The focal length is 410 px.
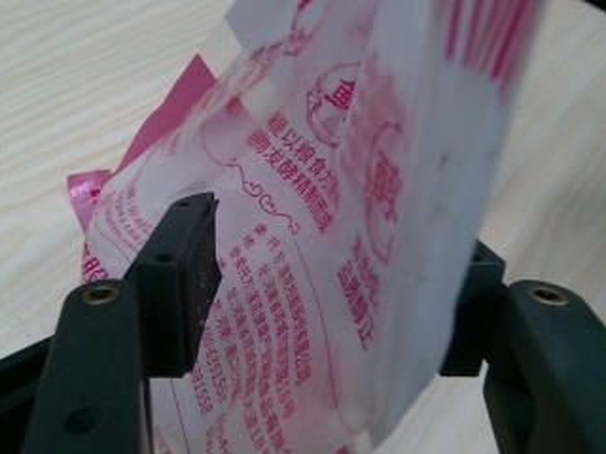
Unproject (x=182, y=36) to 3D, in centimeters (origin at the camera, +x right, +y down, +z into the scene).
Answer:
(-7.5, -11.9, 25.0)

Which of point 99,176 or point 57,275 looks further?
point 99,176

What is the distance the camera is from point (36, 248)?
0.514ft

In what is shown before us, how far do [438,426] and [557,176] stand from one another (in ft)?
0.580

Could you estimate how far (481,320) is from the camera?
80mm

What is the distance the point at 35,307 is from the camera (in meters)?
0.144

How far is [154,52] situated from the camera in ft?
0.776

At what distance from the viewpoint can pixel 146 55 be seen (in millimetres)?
233

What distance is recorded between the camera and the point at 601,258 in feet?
0.743

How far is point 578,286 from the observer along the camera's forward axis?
0.212 meters

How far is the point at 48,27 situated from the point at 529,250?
294mm

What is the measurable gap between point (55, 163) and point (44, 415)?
0.542 ft

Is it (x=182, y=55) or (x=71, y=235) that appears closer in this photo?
(x=71, y=235)

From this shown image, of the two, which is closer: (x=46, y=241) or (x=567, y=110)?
(x=46, y=241)

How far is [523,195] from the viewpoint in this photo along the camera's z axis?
23.9cm

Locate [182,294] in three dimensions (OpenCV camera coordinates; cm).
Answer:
(-2.3, 1.3, 7.6)

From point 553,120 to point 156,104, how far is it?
0.260 meters
